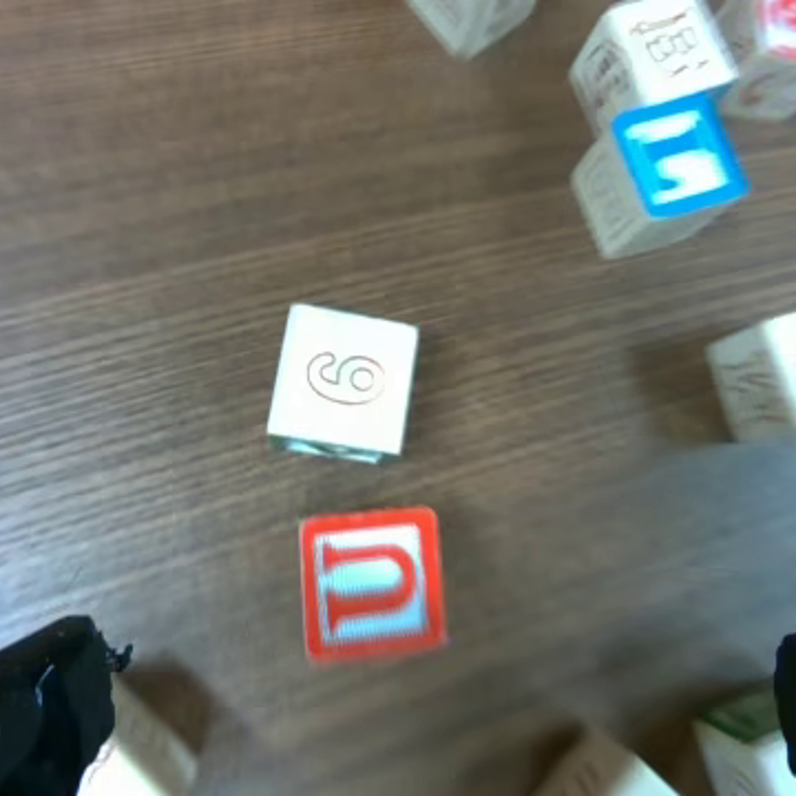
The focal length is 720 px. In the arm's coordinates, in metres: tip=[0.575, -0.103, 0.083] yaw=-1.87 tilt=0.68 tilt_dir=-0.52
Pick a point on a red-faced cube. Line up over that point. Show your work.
Red-faced cube: at (374, 604)
Where the gripper would land: (403, 614)
Gap right in the image ≈ -0.006 m
Gap up in the image ≈ 0.002 m
Image right, in the arm's axes = (cos(yaw), sin(yaw)) = (cos(-1.87), sin(-1.87)) = (-0.295, -0.956)
Image up, in the arm's axes = (-sin(yaw), cos(yaw)) = (0.956, -0.295)
Move = gap right * image right + gap up * image up = -0.006 * (-0.295, -0.956) + 0.002 * (0.956, -0.295) = (0.004, 0.005) m
Target = tip + move = (0.575, -0.103) + (0.004, 0.005) = (0.579, -0.098) m
Distance to move = sqrt(0.004^2 + 0.005^2) = 0.006 m
Already lined up (within 0.02 m)? 0.006 < 0.02, so yes
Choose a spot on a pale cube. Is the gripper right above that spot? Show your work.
Pale cube: at (350, 352)
Where the gripper would land: (403, 614)
Gap right in the image ≈ -0.014 m
Gap up in the image ≈ 0.058 m
Image right, in the arm's axes = (cos(yaw), sin(yaw)) = (cos(-1.87), sin(-1.87)) = (-0.295, -0.956)
Image up, in the arm's axes = (-sin(yaw), cos(yaw)) = (0.956, -0.295)
Move = gap right * image right + gap up * image up = -0.014 * (-0.295, -0.956) + 0.058 * (0.956, -0.295) = (0.060, -0.004) m
Target = tip + move = (0.575, -0.103) + (0.060, -0.004) = (0.635, -0.107) m
Distance to move = sqrt(0.060^2 + (-0.004)^2) = 0.060 m
Lined up (within 0.02 m)? 0.060 >= 0.02, so no
